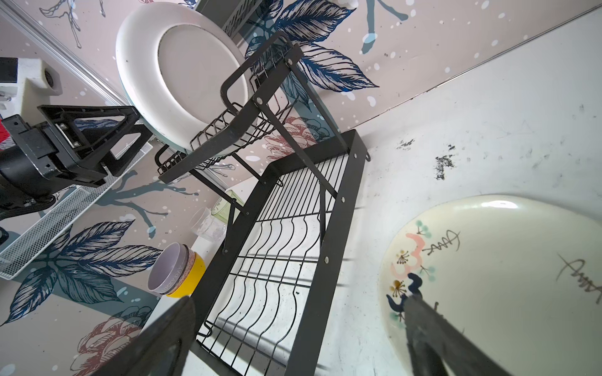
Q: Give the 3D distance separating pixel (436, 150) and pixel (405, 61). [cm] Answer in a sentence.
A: The real-world distance between pixel (436, 150) and pixel (405, 61) is approximately 24.0 cm.
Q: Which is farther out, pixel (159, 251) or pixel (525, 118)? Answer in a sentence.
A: Checking pixel (159, 251) against pixel (525, 118), the farther from the camera turns out to be pixel (159, 251).
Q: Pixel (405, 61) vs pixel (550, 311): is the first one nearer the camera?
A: No.
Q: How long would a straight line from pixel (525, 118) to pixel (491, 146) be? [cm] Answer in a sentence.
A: The straight-line distance between pixel (525, 118) and pixel (491, 146) is 5.4 cm.
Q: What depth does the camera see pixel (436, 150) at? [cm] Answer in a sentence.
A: The z-distance from the camera to pixel (436, 150) is 34.6 cm.
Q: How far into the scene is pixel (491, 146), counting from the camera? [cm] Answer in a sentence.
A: In camera coordinates, pixel (491, 146) has a depth of 29.2 cm.
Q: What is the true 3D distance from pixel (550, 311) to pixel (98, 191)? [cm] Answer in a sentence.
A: Pixel (98, 191) lies at a distance from pixel (550, 311) of about 95.5 cm.
